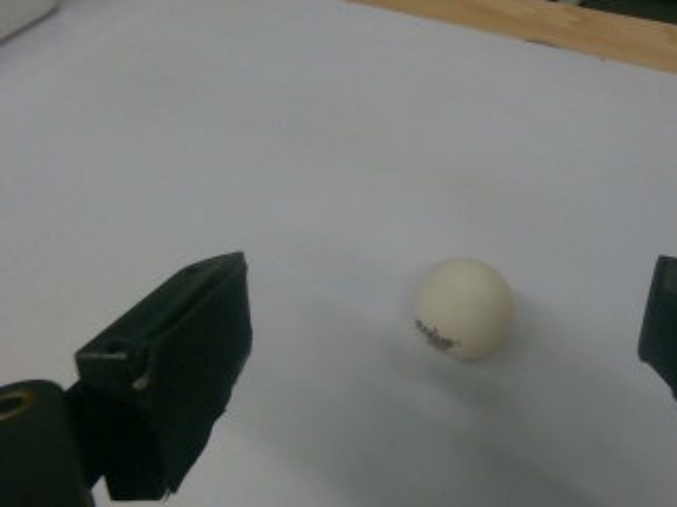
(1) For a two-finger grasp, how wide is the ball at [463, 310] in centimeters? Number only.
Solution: 3.8
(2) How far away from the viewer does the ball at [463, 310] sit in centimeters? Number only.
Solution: 16.9
